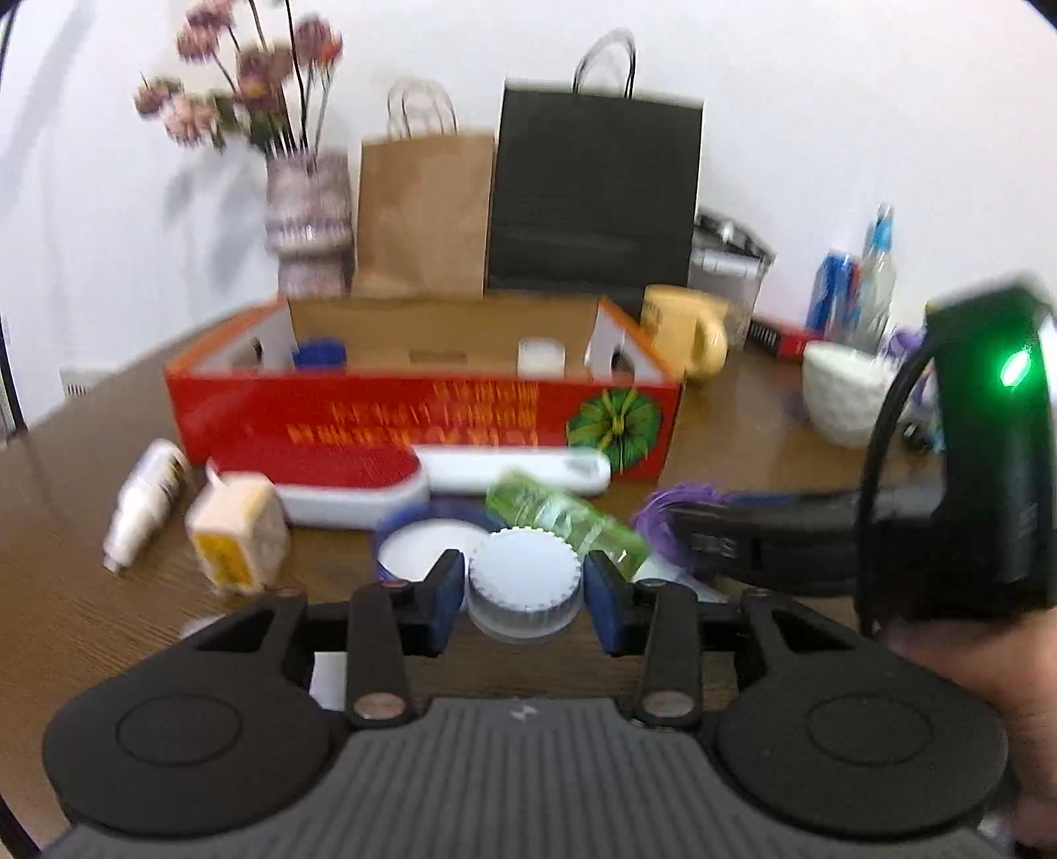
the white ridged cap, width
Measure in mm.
30
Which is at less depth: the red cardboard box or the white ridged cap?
white ridged cap
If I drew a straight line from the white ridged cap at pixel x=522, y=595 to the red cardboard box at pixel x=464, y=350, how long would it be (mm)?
389
